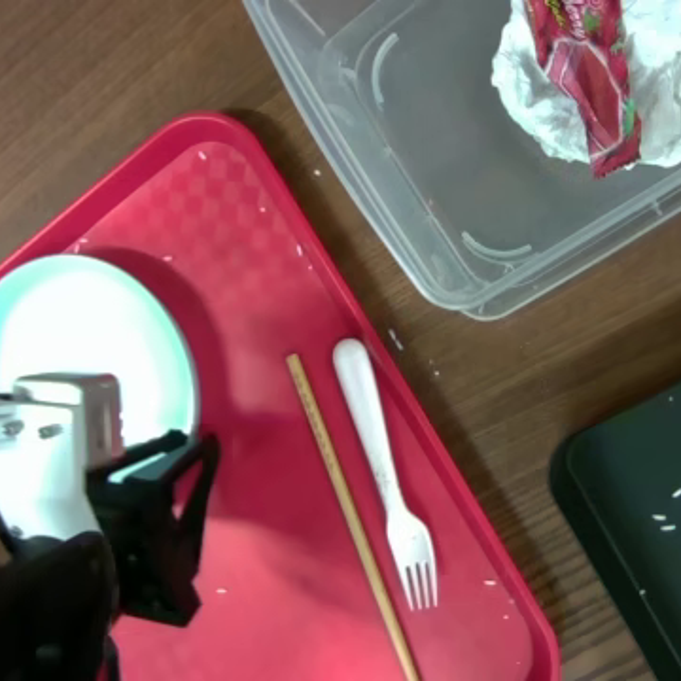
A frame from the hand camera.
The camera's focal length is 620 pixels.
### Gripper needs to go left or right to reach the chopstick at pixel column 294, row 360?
From what I can see, left.

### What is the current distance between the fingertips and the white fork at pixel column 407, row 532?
I'd put it at 27.2 cm.

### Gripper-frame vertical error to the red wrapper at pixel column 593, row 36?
It's 8.1 cm up in the gripper's frame.

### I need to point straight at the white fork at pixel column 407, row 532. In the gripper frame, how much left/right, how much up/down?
It's 0.2 cm left and 17.9 cm down.

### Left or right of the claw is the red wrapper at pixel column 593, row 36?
The answer is right.

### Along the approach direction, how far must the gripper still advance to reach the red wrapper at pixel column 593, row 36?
Around 25.8 cm to go.

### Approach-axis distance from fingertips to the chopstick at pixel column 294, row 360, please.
Estimated 26.2 cm.

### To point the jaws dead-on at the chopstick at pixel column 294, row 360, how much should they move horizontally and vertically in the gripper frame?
It's 7.1 cm left and 9.6 cm down.

